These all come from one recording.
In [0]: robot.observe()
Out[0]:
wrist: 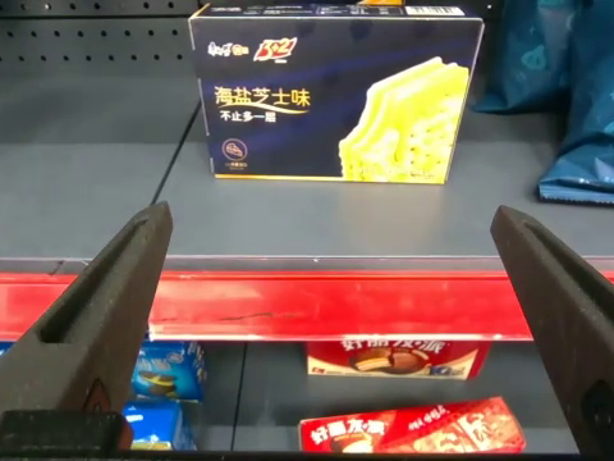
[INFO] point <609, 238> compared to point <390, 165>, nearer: point <609, 238>
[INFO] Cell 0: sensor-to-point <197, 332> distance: 25.3 centimeters
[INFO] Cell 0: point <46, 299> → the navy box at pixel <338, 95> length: 21.9 centimeters
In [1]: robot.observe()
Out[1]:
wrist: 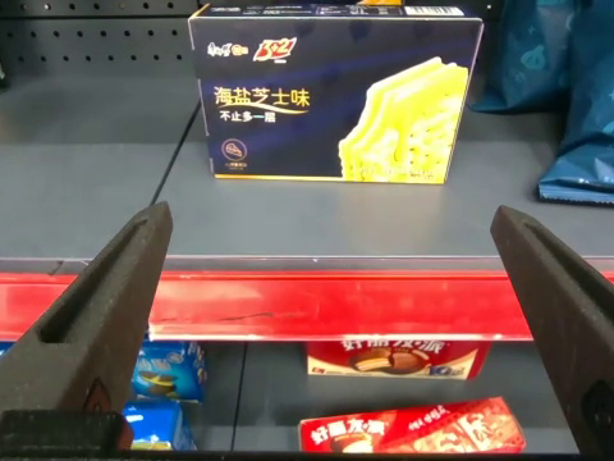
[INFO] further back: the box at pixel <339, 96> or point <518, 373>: point <518, 373>
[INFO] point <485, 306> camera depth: 24.7 centimeters
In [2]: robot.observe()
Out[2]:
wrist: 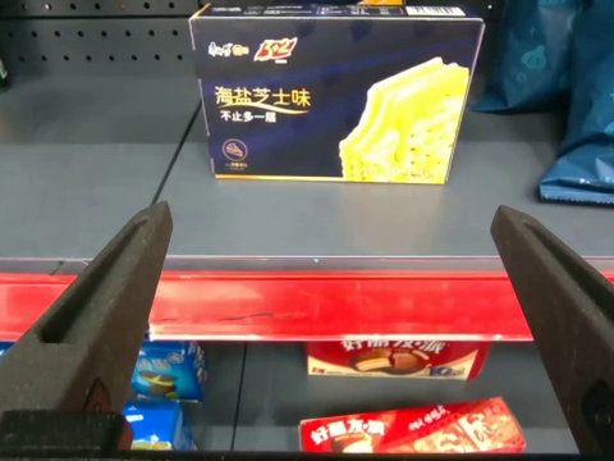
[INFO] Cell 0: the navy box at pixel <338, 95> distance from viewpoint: 28.3 centimeters
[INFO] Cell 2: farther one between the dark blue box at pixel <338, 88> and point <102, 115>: point <102, 115>
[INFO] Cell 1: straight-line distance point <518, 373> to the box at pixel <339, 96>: 57.2 centimeters
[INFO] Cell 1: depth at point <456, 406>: 50.6 centimeters
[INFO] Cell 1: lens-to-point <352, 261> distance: 24.6 centimeters
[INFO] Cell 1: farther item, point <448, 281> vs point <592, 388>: point <448, 281>
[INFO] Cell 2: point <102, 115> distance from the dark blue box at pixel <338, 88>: 24.1 centimeters
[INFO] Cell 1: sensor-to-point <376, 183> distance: 31.6 centimeters
